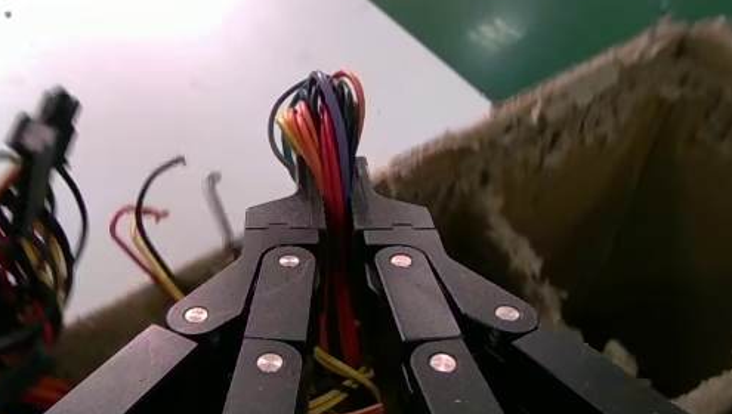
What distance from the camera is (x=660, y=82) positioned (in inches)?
8.93

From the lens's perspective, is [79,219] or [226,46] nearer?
[79,219]

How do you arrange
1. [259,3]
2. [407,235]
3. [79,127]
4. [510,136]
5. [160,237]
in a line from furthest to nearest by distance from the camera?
[259,3]
[79,127]
[160,237]
[510,136]
[407,235]

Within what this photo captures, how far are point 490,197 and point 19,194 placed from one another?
0.134 m

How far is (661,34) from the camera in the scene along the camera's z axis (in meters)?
0.223

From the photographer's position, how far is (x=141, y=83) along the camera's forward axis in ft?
2.071

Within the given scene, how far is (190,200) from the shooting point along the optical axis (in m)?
0.540

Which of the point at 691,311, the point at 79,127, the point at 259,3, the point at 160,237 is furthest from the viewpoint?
the point at 259,3

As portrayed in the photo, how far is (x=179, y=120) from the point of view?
59.7 cm

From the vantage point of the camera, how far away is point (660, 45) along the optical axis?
8.71 inches

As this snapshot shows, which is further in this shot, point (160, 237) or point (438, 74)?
point (438, 74)

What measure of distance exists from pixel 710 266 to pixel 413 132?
344mm

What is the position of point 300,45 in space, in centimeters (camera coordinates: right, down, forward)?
(-6.9, -16.8, 65.8)

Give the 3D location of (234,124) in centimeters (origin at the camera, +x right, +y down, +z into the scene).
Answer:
(-12.4, -7.7, 59.1)

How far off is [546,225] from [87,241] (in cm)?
39.8

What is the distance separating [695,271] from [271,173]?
1.199 feet

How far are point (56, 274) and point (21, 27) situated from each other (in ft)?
2.213

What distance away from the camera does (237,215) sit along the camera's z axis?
20.95 inches

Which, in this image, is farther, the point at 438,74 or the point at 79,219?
the point at 438,74

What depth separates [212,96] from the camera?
616 millimetres

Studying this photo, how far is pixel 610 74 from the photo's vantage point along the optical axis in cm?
21.6

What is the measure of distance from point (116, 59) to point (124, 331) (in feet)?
1.838

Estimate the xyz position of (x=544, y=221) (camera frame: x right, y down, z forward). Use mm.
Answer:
(64, 5, 244)
